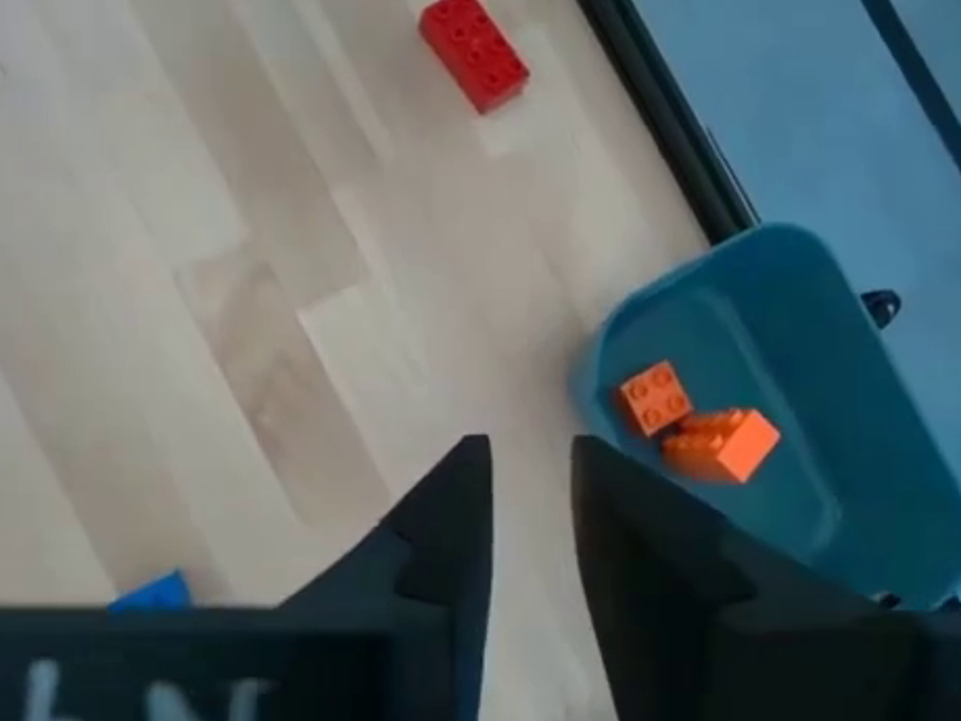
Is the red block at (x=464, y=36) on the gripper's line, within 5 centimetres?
no
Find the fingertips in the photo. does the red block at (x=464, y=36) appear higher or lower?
In the photo, the red block at (x=464, y=36) appears higher than the fingertips.
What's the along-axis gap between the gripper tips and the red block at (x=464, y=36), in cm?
Close to 32.7 centimetres.
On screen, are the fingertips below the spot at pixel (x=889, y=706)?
No.
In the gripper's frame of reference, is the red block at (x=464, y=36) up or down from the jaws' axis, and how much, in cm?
It's 9.7 centimetres up.
